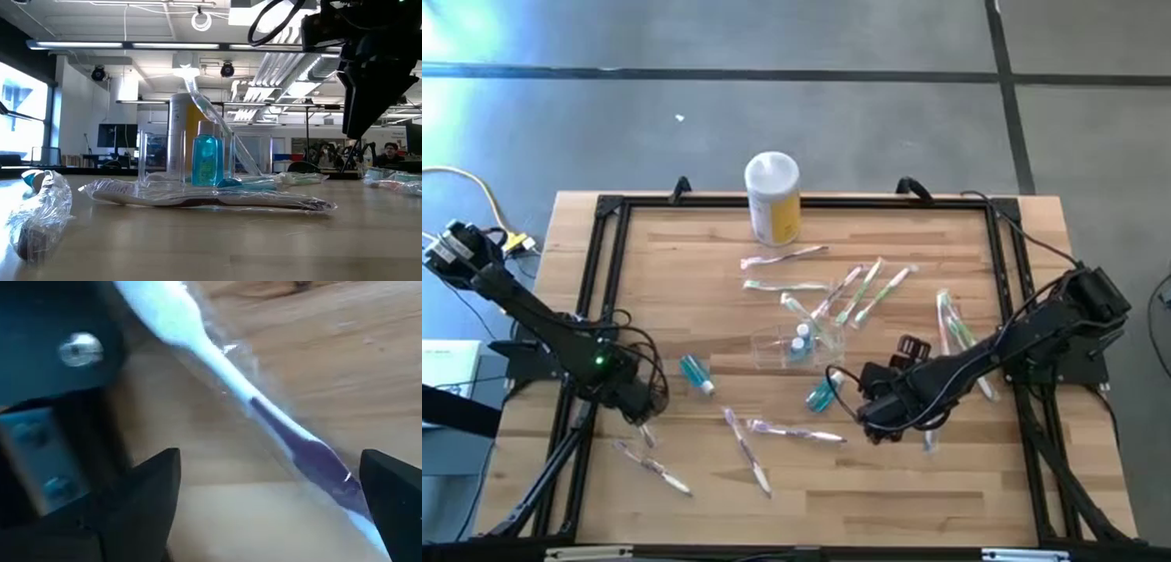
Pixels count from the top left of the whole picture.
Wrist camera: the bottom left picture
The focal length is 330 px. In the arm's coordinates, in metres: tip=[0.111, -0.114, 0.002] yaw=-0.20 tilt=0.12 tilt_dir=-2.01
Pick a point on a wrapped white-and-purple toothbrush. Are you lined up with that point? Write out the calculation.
Wrapped white-and-purple toothbrush: pixel (216, 365)
Going straight down, the gripper lands at: (267, 451)
Offset right in the picture ≈ -0.016 m
Offset up in the picture ≈ 0.034 m
Picture right, in the arm's axes = (cos(yaw), sin(yaw)) = (cos(-0.20), sin(-0.20)) = (0.980, -0.199)
Picture up, in the arm's axes = (-sin(yaw), cos(yaw)) = (0.199, 0.980)
Move = offset right · picture right + offset up · picture up = -0.016 · (0.980, -0.199) + 0.034 · (0.199, 0.980) = (-0.009, 0.037) m
Target = tip + move = (0.111, -0.114) + (-0.009, 0.037) = (0.102, -0.077) m
Distance to move = √((-0.009)² + 0.037²) = 0.038 m
Lined up (within 0.02 m)? 0.038 ≥ 0.02, so no
